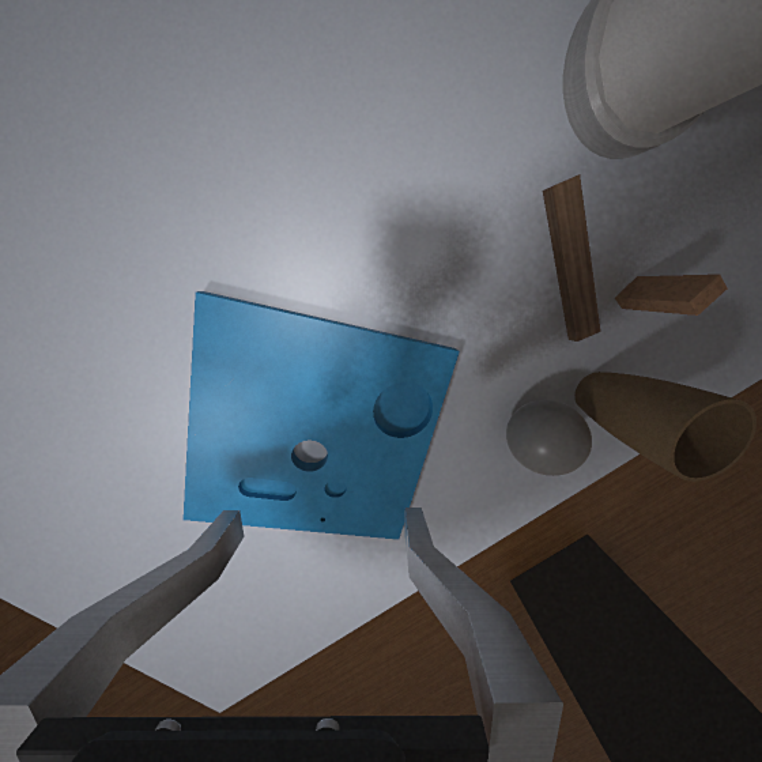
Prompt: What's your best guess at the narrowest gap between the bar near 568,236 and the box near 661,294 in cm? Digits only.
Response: 2.1

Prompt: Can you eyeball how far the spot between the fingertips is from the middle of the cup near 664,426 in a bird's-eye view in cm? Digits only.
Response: 21.9

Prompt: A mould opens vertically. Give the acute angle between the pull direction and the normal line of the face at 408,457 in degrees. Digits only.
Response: 0

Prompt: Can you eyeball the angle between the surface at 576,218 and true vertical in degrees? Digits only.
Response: 90

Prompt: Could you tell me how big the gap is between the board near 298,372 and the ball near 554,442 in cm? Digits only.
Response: 5.3

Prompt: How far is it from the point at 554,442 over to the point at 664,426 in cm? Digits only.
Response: 5.6

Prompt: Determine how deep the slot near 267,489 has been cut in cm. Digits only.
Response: 0.5

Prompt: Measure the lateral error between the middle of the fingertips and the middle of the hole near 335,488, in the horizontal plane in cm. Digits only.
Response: 4.5

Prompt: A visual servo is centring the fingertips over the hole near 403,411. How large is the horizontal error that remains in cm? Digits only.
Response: 5.7

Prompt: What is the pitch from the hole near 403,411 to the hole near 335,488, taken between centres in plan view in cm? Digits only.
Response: 8.3

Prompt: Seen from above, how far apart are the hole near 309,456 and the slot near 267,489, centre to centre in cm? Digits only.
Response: 4.3

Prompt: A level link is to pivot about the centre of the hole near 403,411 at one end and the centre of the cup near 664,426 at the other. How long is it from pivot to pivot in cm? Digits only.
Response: 16.3

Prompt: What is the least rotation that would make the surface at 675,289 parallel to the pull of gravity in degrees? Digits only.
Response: 0

